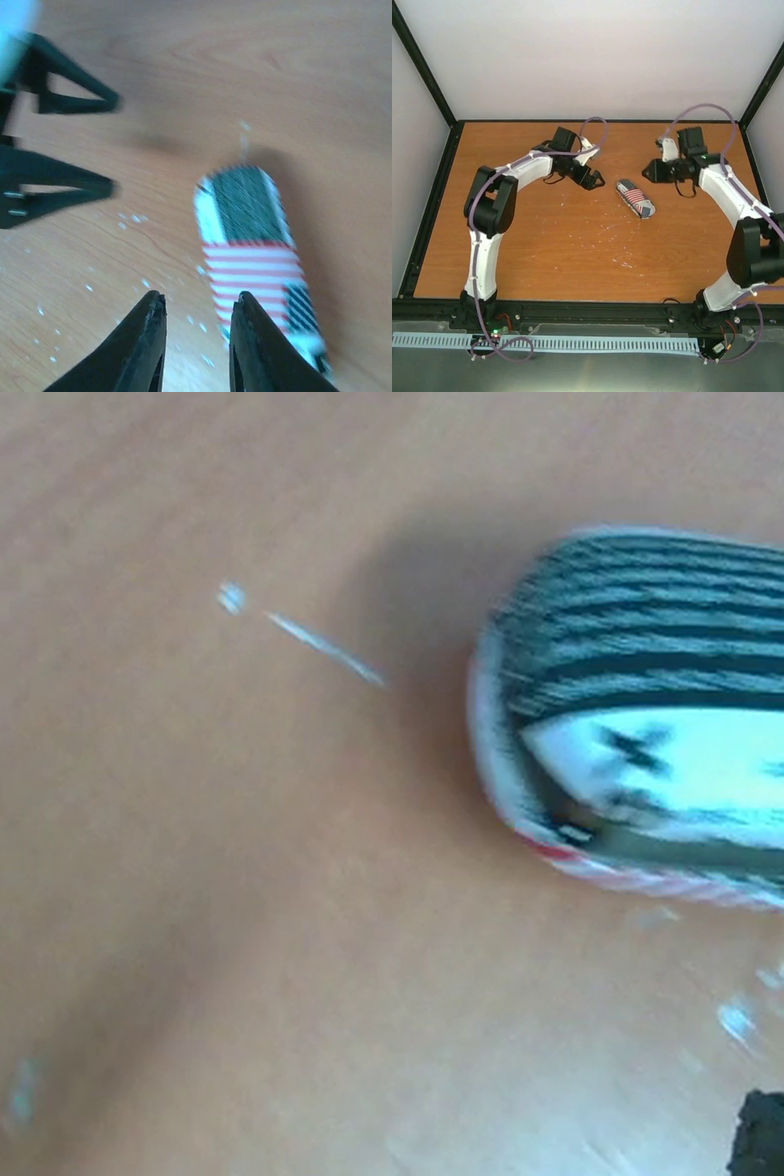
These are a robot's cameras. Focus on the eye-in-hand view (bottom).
Question: Check: the case at column 765, row 725 lies to the left of the end effector? Return a boolean.
Answer: false

Question: What is the distance between the camera and the case at column 765, row 725? Use metres. A rough figure will do.
Answer: 0.14 m

Question: gripper cam: up or down to line up with the case at column 765, row 725?
Answer: up

